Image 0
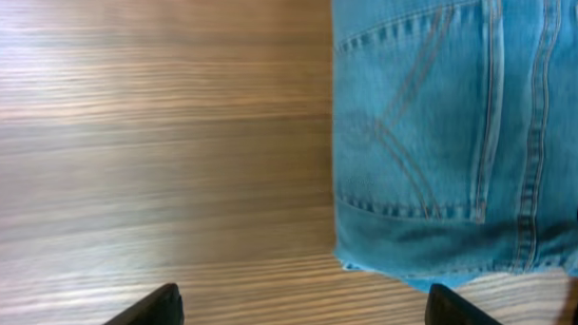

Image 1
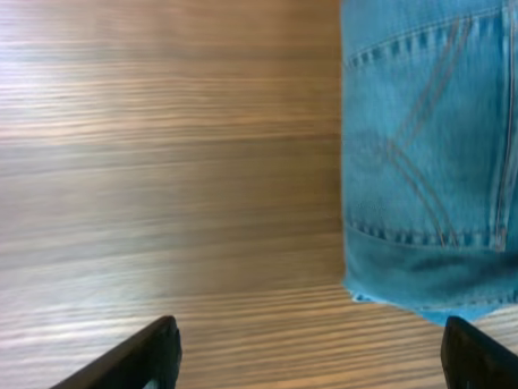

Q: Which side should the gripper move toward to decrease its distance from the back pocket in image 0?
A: Right.
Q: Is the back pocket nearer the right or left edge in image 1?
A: Right.
